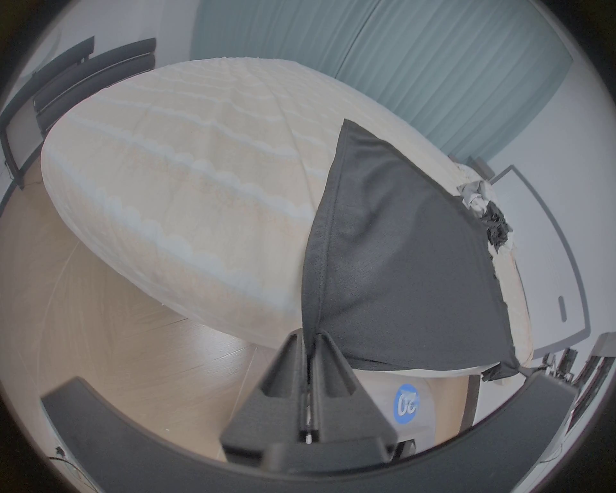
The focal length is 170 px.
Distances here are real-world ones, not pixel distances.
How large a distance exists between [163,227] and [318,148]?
218 mm

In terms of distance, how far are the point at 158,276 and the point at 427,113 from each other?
76.71 inches

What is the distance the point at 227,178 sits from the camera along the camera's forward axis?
0.467 ft

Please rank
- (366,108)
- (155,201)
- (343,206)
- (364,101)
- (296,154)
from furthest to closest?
(364,101) → (366,108) → (296,154) → (343,206) → (155,201)

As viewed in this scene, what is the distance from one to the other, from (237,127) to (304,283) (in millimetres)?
217

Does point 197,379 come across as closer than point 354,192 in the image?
No

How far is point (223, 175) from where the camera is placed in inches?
5.59

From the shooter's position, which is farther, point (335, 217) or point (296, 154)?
point (296, 154)

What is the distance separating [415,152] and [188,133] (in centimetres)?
65.2

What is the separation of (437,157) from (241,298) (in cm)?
109.1

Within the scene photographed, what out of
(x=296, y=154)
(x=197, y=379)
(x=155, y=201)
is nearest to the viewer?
(x=155, y=201)

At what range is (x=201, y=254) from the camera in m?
0.112

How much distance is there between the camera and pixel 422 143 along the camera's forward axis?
0.690 m

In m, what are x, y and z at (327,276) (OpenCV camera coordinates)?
(0.017, 0.025, 0.135)

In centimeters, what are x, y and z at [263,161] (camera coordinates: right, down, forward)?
(-4.8, -9.4, 17.0)

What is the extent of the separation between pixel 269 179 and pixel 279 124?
0.438ft

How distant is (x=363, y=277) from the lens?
0.484ft

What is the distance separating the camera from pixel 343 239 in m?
0.154

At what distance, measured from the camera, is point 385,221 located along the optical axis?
18.5cm

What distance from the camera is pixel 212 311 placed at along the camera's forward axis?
133mm

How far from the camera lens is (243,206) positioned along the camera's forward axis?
0.136 metres

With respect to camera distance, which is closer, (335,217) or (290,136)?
(335,217)

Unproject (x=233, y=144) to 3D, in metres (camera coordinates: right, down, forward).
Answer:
(-0.085, -0.119, 0.167)
